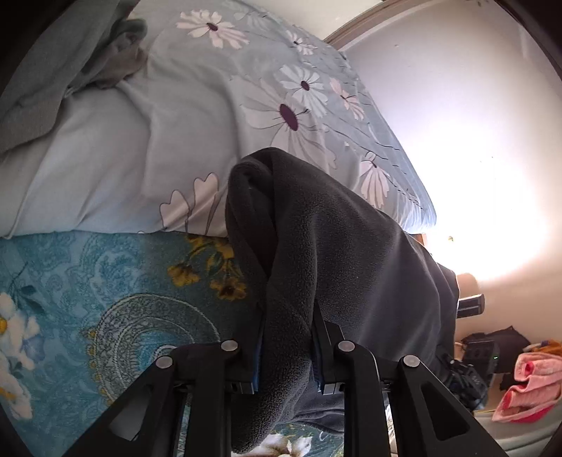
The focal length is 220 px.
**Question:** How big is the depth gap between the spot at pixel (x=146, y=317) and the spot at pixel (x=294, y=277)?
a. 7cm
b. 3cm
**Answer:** a. 7cm

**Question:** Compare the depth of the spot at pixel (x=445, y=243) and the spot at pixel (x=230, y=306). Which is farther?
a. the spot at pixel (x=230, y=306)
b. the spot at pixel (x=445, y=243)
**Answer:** b. the spot at pixel (x=445, y=243)

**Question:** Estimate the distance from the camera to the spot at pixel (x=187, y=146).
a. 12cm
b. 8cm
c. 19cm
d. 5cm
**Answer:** c. 19cm

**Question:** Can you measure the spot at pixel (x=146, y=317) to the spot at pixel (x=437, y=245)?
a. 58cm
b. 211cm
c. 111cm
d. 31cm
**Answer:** b. 211cm

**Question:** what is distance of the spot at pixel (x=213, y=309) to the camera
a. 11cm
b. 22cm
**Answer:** b. 22cm

